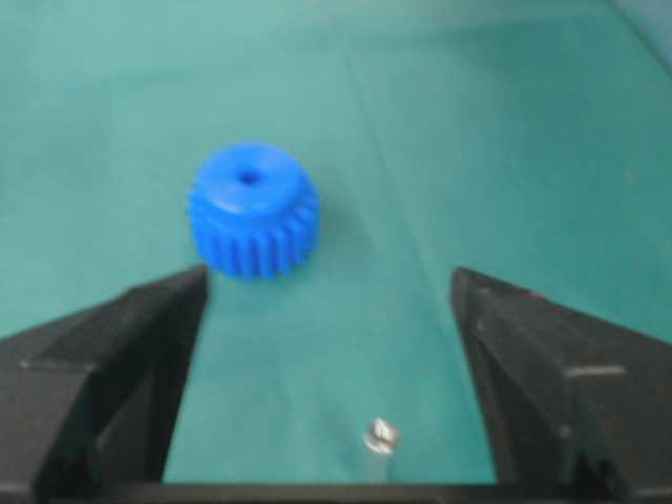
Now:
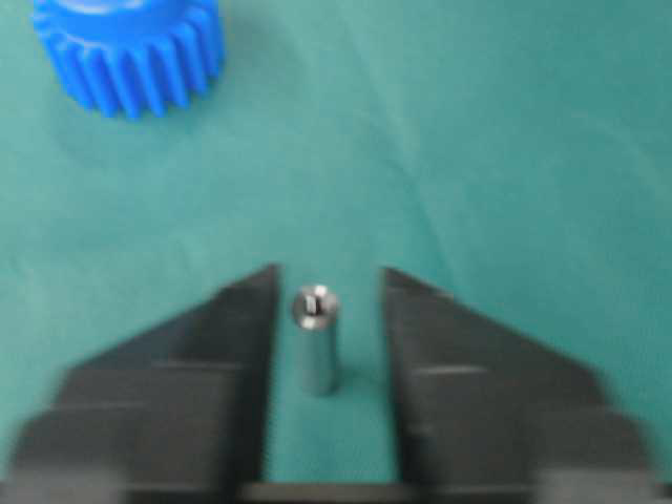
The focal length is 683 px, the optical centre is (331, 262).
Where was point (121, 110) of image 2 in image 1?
[239, 274]
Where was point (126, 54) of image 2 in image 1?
[252, 239]
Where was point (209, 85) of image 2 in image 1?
[304, 258]
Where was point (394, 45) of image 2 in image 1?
[442, 238]
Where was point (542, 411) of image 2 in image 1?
on the gripper
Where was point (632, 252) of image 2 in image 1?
hidden
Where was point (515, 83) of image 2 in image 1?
[532, 275]
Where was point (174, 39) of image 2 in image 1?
[286, 229]
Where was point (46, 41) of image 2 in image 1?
[196, 224]
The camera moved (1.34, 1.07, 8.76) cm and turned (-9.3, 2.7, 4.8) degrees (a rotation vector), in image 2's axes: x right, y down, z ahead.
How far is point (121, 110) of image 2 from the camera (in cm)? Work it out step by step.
Match in image 1: (239, 274)
Lens distortion: small
Without the rotation = (239, 274) rotated by (9.3, -2.7, -4.8) degrees = (202, 171)
Shift in x = 202 - 121 = 81 px
Pixels from centre = 202 - 331 = -129 px
Depth = (focal length × move right - pixels from centre × move ahead) / shift = (683 × 1.34 - (-129) × 8.76) / 81 = (915.22 - (-1130.04)) / 81 = 2045.26 / 81 = 25.3 cm
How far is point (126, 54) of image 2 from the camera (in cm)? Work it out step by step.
Match in image 1: (252, 239)
Lens distortion: small
Without the rotation = (252, 239) rotated by (9.3, -2.7, -4.8) degrees = (211, 134)
Shift in x = 211 - 126 = 85 px
Pixels from centre = 211 - 331 = -120 px
Depth = (focal length × move right - pixels from centre × move ahead) / shift = (683 × 1.34 - (-120) × 8.76) / 85 = (915.22 - (-1051.2)) / 85 = 1966.42 / 85 = 23.1 cm
